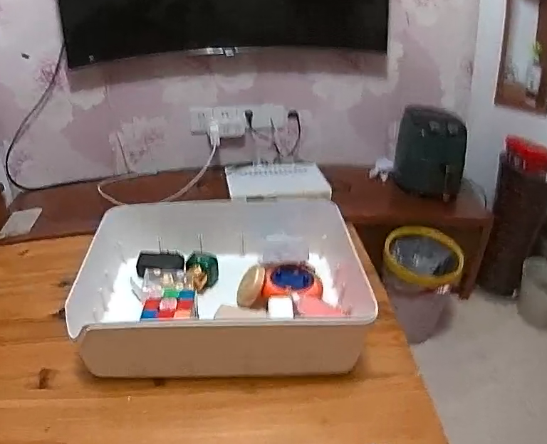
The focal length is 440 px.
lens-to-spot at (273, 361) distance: 0.4 metres.
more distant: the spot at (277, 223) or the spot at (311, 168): The spot at (311, 168).
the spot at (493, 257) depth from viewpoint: 1.5 metres.
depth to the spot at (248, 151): 1.6 metres.
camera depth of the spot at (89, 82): 1.4 metres.
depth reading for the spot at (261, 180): 1.4 metres.
